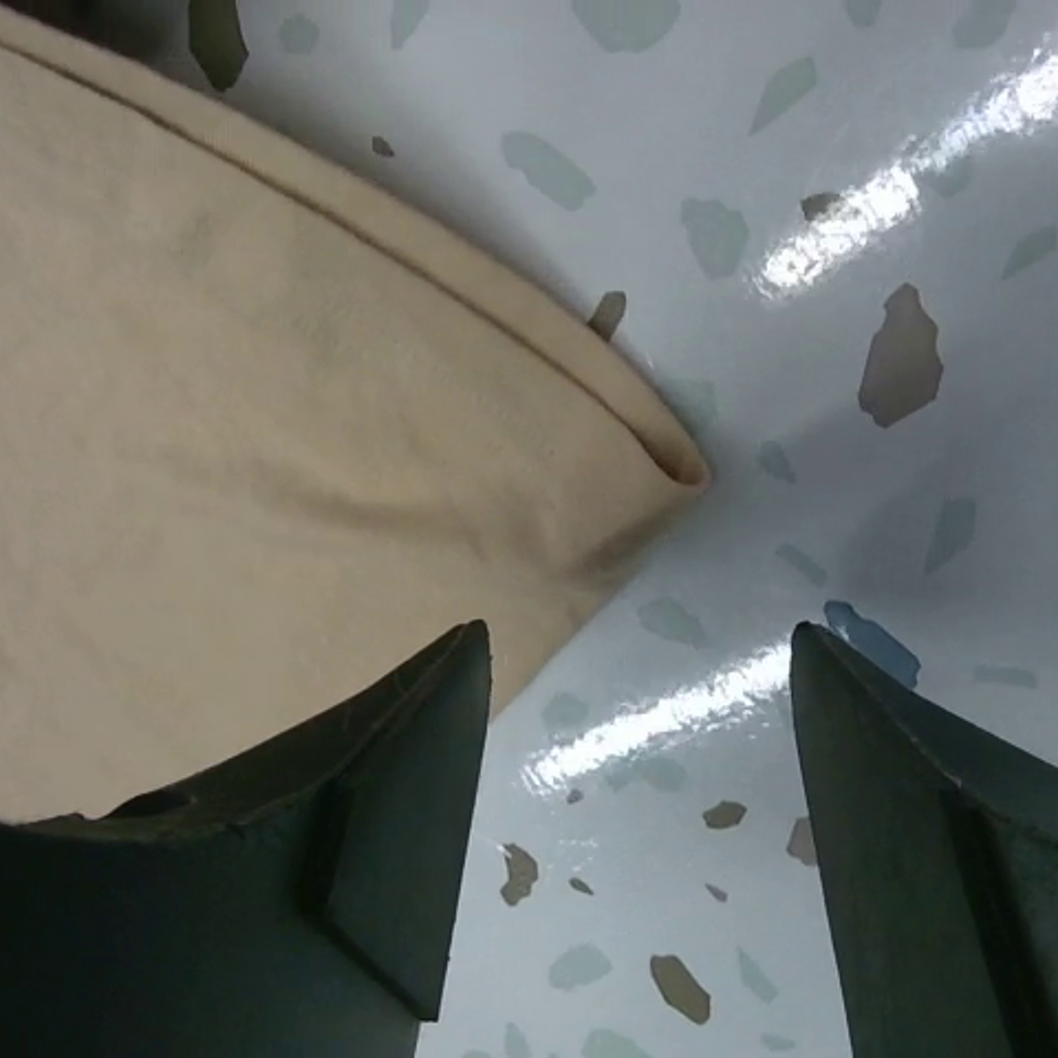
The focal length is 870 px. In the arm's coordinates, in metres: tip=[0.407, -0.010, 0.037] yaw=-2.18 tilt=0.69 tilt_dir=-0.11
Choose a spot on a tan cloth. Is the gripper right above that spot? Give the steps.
Tan cloth: pixel (258, 435)
Where the gripper would land: (683, 602)
Error right in the image ≈ -0.100 m
Error up in the image ≈ 0.028 m
Image right, in the arm's axes = (cos(yaw), sin(yaw)) = (cos(-2.18), sin(-2.18)) = (-0.572, -0.820)
Image up, in the arm's axes = (-sin(yaw), cos(yaw)) = (0.820, -0.572)
Move = error right × image right + error up × image up = -0.100 × (-0.572, -0.820) + 0.028 × (0.820, -0.572) = (0.080, 0.066) m
Goal = tip + move = (0.407, -0.010) + (0.080, 0.066) = (0.487, 0.056) m
Distance to move = √(0.080² + 0.066²) = 0.104 m
Lined up (within 0.02 m)? 0.104 ≥ 0.02, so no
